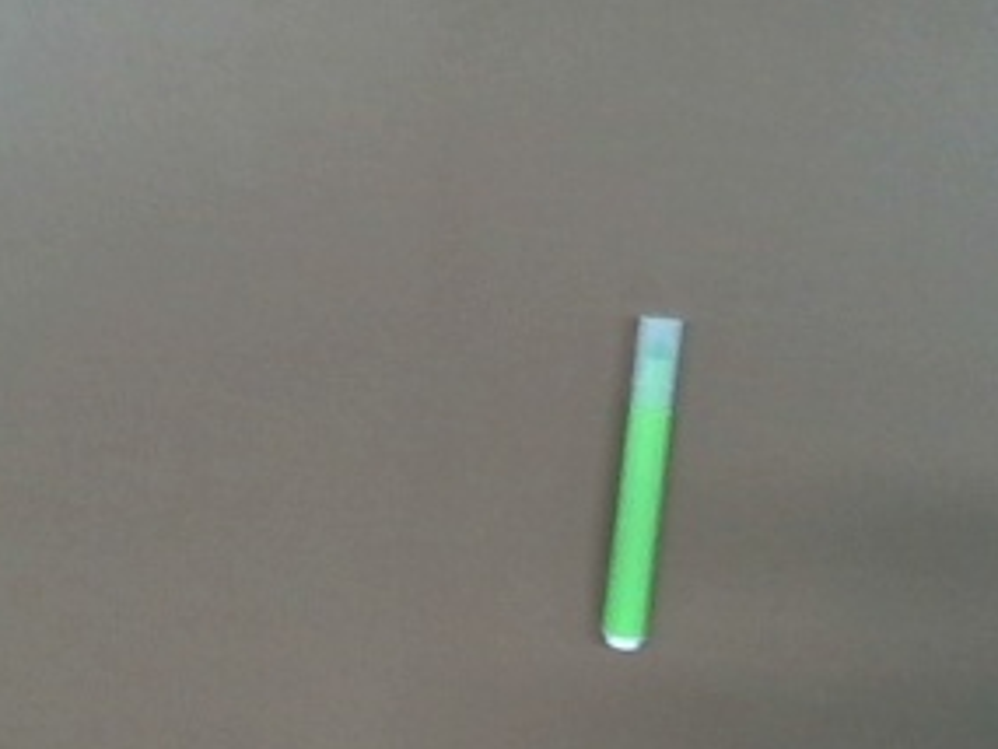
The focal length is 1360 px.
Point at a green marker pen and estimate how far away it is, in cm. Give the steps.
Location: (632, 561)
Opposite edges: (622, 649), (662, 316)
Span in the image = √((662 − 622)² + (649 − 316)²) = 335 px
Real span ≈ 13.2 cm
Distance from the camera = focal length × real span ÷ span in the image = 1360 × 13.2 ÷ 335 = 53.6 cm
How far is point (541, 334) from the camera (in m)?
0.522
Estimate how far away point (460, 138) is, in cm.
50.8
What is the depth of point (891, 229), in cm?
50.3
